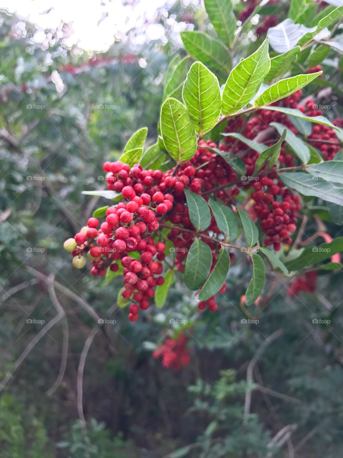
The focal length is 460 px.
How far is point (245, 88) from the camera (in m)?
0.245
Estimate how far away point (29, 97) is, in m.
0.478
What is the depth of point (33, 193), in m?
0.528
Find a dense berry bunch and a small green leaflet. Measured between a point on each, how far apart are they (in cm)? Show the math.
Dense berry bunch: pixel (173, 352), depth ≈ 47.3 cm
Small green leaflet: pixel (245, 80), depth ≈ 24.3 cm
Gap in the image plane ≈ 21.0 cm
Depth gap = 47.3 − 24.3 = 23.0 cm
Straight-line distance = √(gap in the image plane² + depth gap²) = √(21.0² + 23.0²) = 31.1 cm
